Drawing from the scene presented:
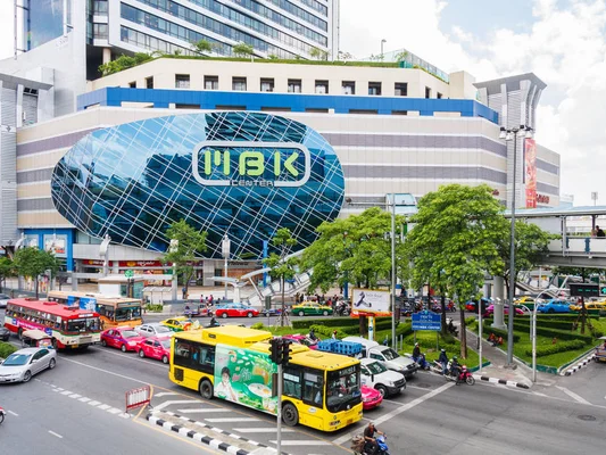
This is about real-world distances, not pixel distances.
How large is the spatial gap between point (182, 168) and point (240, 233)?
1057cm

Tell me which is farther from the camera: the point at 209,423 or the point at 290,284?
the point at 290,284

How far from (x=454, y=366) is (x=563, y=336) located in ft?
49.2

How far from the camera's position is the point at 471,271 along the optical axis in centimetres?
2632

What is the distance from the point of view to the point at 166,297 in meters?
56.7

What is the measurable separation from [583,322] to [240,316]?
2790cm

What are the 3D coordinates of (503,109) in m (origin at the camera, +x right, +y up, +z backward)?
(29.64, 17.43, -73.07)

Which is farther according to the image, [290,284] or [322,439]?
[290,284]

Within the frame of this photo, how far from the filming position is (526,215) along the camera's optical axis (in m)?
30.2

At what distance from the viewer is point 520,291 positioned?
6539 centimetres

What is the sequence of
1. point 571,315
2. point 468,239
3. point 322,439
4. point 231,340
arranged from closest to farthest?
point 322,439
point 231,340
point 468,239
point 571,315

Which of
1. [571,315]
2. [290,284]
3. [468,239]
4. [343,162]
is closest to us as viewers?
[468,239]

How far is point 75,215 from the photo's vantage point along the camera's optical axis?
62.2 metres

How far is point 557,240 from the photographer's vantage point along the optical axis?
98.7ft

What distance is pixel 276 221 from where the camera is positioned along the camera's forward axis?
62.6m

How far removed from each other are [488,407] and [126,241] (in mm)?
50509

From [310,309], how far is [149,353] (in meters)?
20.3

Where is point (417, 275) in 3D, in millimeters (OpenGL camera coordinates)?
(6709, -2822, -28870)

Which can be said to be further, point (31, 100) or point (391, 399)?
point (31, 100)

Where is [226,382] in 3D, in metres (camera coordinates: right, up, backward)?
(-2.99, -6.11, -19.56)

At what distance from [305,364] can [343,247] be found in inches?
668

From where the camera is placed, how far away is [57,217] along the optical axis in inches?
2642

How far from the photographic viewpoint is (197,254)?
62.1 metres
